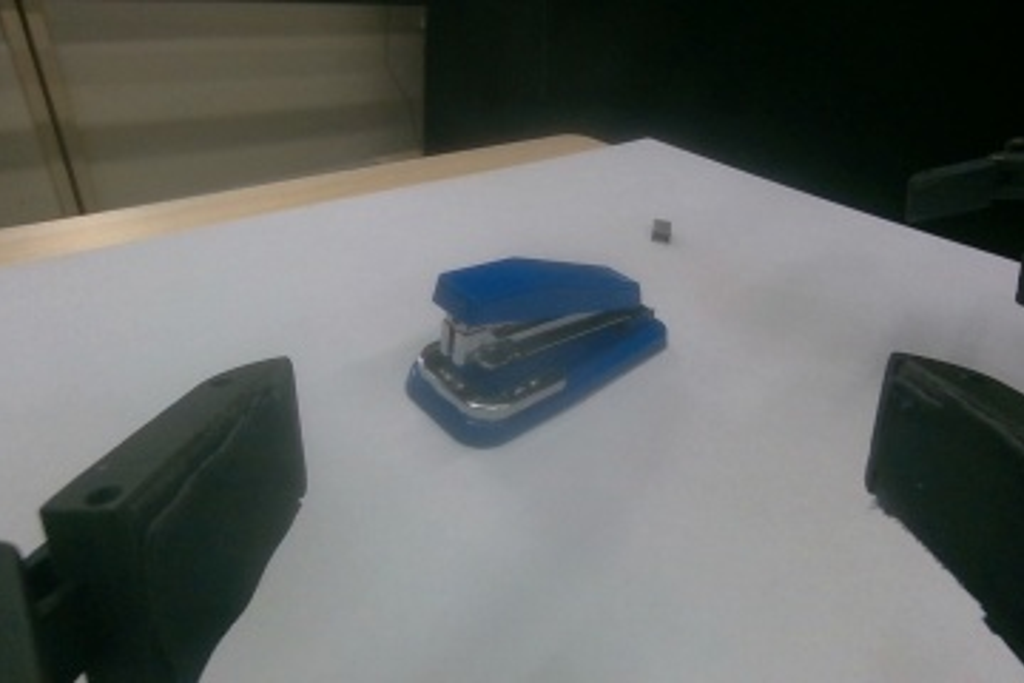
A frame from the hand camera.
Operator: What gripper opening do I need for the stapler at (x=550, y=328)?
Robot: 7.0 centimetres.
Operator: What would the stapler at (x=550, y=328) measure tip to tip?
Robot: 11.1 centimetres.
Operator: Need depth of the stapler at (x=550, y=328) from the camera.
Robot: 27.6 centimetres.
